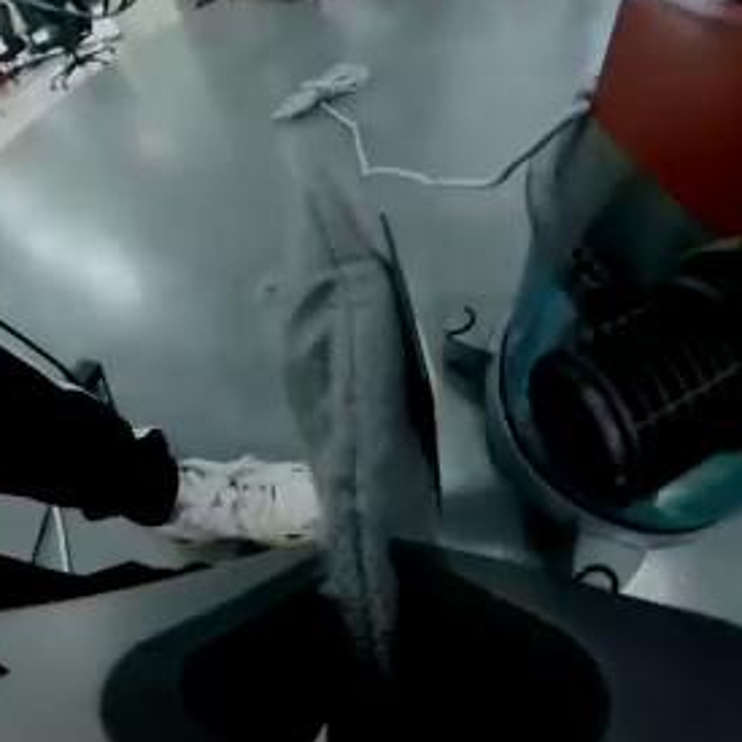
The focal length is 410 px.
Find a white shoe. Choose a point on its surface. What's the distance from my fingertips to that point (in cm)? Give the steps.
Where the fingertips would meet: pixel (340, 533), depth ≈ 10.7 cm
White shoe: pixel (238, 500), depth ≈ 41.3 cm
Ahead = object depth − fingertip depth = 41.3 − 10.7 = 30.6 cm
Right of the fingertips ≈ -12.9 cm
Down from the fingertips ≈ 11.8 cm
Total distance = √(ahead² + right² + down²) = √(30.6² + (-12.9)² + 11.8²) = 35.2 cm
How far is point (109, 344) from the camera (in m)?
0.68
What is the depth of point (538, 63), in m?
0.98
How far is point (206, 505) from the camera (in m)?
0.41
